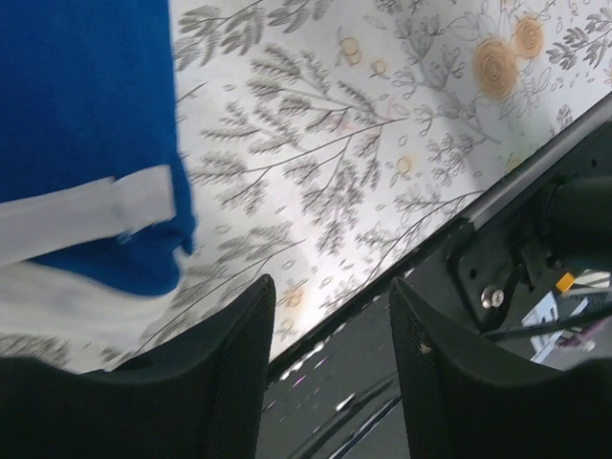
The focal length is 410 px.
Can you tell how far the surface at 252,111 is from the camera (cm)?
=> 19.4 cm
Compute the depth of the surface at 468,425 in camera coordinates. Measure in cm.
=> 6.0 cm
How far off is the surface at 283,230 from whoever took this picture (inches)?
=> 8.0 in
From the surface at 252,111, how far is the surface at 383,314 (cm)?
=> 12.8 cm
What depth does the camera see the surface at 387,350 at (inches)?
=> 9.1 in
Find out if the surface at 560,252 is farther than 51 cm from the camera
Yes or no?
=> no
